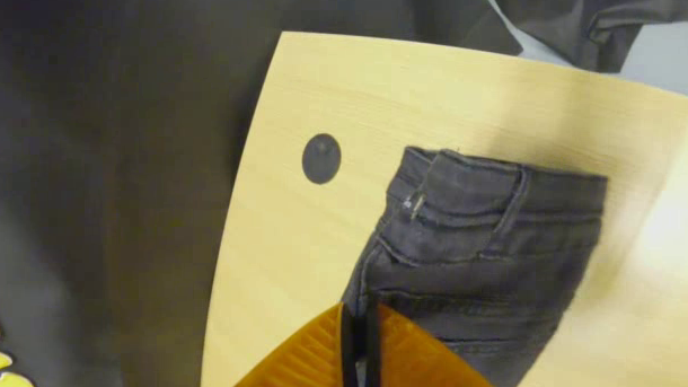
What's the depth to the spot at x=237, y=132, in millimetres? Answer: Roughly 456 mm from the viewpoint.
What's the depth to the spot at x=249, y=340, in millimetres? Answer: Roughly 467 mm from the viewpoint.
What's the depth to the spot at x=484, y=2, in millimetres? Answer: Roughly 695 mm from the viewpoint.
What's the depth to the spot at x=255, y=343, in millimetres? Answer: Roughly 459 mm from the viewpoint.
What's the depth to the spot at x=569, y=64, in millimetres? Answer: Roughly 810 mm from the viewpoint.
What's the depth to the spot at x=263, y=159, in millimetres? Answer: Roughly 444 mm from the viewpoint.
